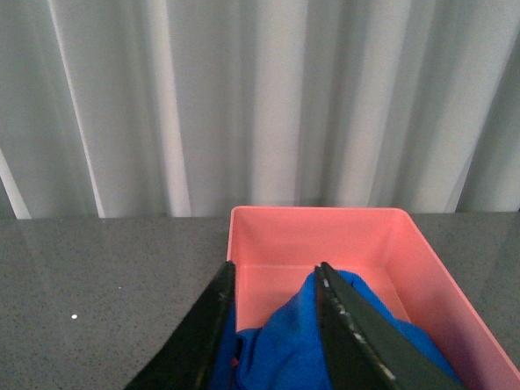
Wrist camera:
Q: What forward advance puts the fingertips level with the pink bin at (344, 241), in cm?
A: 33.8
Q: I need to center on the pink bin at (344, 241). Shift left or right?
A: right
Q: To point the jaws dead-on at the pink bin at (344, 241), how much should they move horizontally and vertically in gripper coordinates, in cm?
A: 14.7 right / 25.3 down
